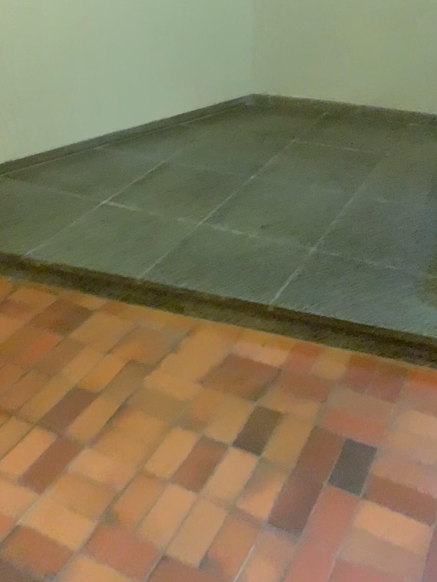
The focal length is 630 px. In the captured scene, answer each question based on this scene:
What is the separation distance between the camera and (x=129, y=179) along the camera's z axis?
331cm

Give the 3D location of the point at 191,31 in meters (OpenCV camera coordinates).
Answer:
(-0.16, -1.61, 3.85)

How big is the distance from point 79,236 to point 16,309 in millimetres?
437

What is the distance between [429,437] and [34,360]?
1399 millimetres

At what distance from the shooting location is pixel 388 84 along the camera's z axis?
3911 millimetres

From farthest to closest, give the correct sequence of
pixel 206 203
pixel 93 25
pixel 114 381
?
pixel 93 25, pixel 206 203, pixel 114 381

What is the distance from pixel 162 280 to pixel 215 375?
1.56 ft

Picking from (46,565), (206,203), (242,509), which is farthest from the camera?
(206,203)

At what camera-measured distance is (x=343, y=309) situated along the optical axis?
7.66ft

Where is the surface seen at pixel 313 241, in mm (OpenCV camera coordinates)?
(408, -213, 2736)

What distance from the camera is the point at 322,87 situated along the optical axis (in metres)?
4.11

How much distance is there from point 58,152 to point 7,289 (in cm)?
117

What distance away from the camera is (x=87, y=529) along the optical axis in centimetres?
176

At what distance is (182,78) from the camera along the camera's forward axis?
3968mm

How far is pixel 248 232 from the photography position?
9.21 ft

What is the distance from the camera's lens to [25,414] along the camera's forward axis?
213cm

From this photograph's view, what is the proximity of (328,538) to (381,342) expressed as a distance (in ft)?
2.62

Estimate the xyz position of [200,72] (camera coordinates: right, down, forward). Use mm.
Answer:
(-115, -1415, 4036)

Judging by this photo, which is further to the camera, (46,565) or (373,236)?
(373,236)

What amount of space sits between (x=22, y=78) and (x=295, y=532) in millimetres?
2655

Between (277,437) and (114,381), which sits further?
(114,381)

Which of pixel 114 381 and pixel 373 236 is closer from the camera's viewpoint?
pixel 114 381

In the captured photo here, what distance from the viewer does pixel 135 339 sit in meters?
2.45
